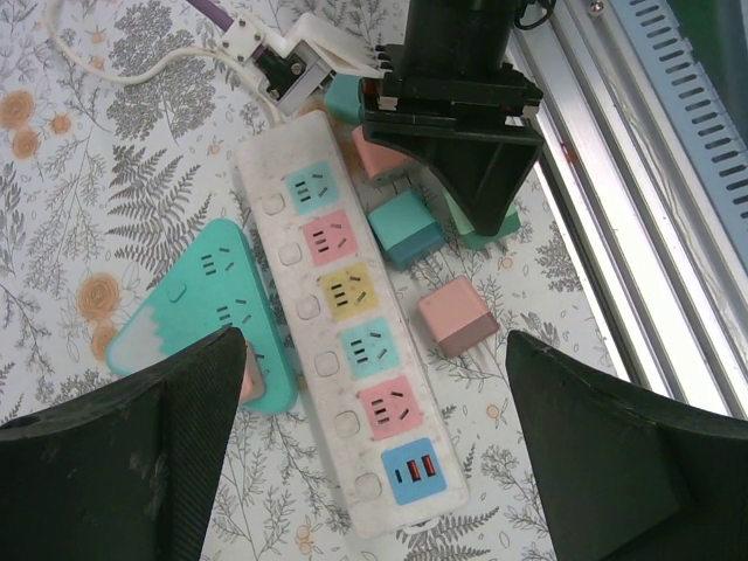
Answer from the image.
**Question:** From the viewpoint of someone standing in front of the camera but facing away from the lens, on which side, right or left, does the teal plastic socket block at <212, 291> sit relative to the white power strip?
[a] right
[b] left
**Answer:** b

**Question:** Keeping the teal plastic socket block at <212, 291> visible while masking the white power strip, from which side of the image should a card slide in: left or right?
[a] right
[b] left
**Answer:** a

